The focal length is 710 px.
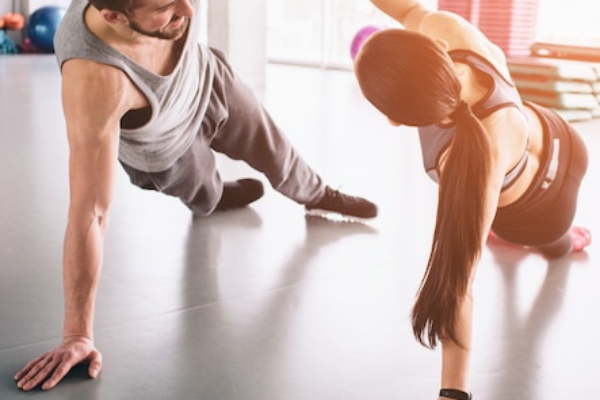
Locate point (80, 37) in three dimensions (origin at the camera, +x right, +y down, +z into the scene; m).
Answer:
(-0.49, -0.36, 1.58)

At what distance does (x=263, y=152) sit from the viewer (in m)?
2.44

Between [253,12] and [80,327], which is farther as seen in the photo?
[253,12]

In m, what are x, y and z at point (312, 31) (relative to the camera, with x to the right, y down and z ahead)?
(0.18, -2.52, 10.60)

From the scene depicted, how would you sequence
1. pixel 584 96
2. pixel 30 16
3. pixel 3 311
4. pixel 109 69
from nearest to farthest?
pixel 109 69
pixel 3 311
pixel 584 96
pixel 30 16

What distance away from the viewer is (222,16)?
5.54 meters

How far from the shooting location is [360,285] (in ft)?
6.90

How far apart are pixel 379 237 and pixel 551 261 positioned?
0.58 m

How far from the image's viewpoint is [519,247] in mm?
2415

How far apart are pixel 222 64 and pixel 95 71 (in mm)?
802

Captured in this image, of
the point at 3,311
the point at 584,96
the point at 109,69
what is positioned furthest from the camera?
the point at 584,96

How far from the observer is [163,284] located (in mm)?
2107

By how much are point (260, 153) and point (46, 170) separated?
4.77 feet

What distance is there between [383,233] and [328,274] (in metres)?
0.44

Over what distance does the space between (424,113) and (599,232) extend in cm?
157

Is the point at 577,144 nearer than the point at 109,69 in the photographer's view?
No

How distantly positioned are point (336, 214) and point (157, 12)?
1.44 meters

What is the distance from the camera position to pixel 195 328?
182 centimetres

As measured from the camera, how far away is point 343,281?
7.00 ft

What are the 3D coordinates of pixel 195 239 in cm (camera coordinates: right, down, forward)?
(-36, 14, 251)

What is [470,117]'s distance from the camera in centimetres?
129

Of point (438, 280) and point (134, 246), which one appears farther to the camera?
point (134, 246)

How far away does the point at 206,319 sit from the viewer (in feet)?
6.17
